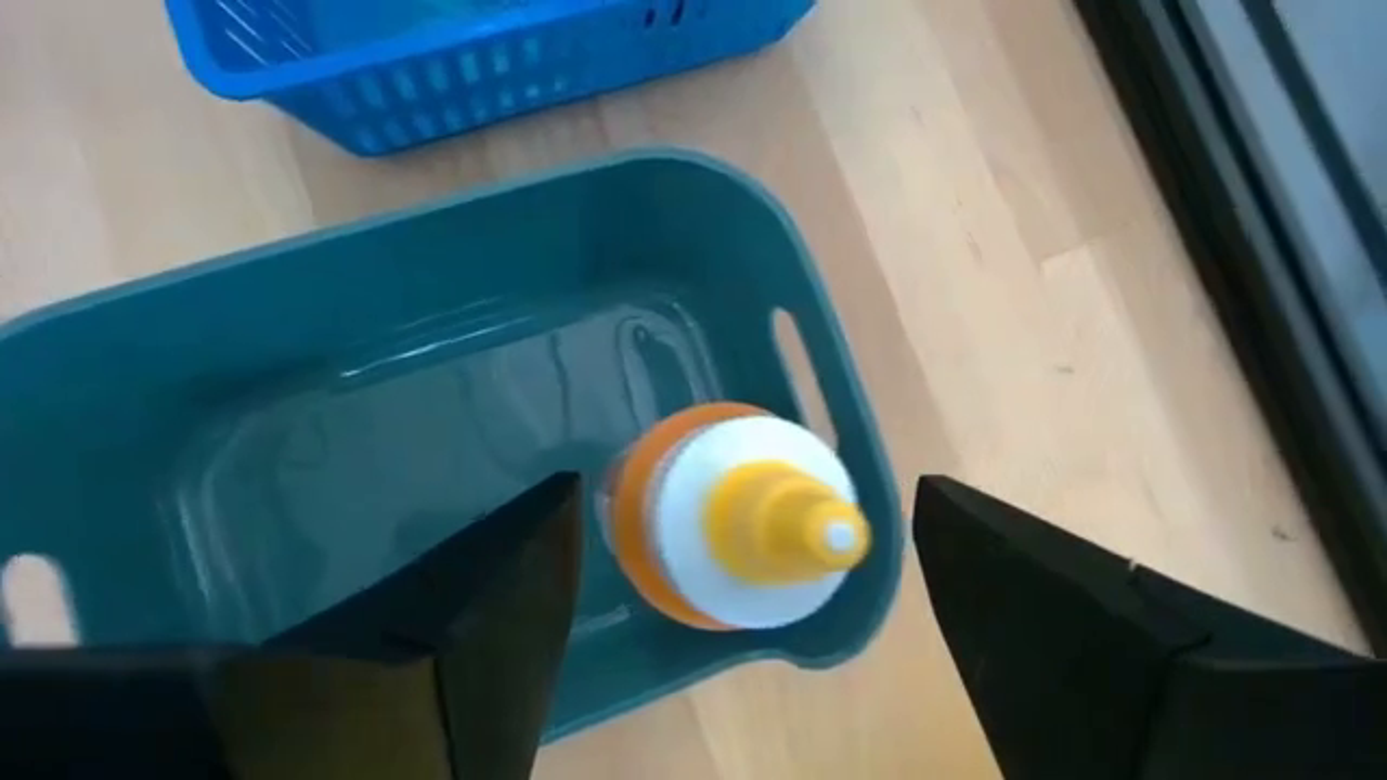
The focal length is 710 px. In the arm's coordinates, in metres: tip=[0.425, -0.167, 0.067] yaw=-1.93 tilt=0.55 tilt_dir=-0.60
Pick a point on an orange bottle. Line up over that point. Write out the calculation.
Orange bottle: at (733, 516)
Where the gripper would land: (758, 506)
Gap right in the image: about -0.009 m
Gap up in the image: about -0.001 m
Image right, in the arm's axes = (cos(yaw), sin(yaw)) = (cos(-1.93), sin(-1.93)) = (-0.352, -0.936)
Image up, in the arm's axes = (-sin(yaw), cos(yaw)) = (0.936, -0.352)
Move = gap right * image right + gap up * image up = -0.009 * (-0.352, -0.936) + (-0.001) * (0.936, -0.352) = (0.002, 0.009) m
Target = tip + move = (0.425, -0.167) + (0.002, 0.009) = (0.427, -0.158) m
Length of the move = sqrt(0.002^2 + 0.009^2) = 0.009 m
Lined up already (within 0.02 m)? 0.009 < 0.02, so yes
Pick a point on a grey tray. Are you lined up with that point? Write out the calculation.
Grey tray: at (263, 412)
Where the gripper would land: (758, 506)
Gap right in the image: about -0.103 m
Gap up in the image: about 0.022 m
Image right, in the arm's axes = (cos(yaw), sin(yaw)) = (cos(-1.93), sin(-1.93)) = (-0.352, -0.936)
Image up, in the arm's axes = (-sin(yaw), cos(yaw)) = (0.936, -0.352)
Move = gap right * image right + gap up * image up = -0.103 * (-0.352, -0.936) + 0.022 * (0.936, -0.352) = (0.057, 0.089) m
Target = tip + move = (0.425, -0.167) + (0.057, 0.089) = (0.482, -0.078) m
Length of the move = sqrt(0.057^2 + 0.089^2) = 0.106 m
Lined up (within 0.02 m)? 0.106 >= 0.02, so no
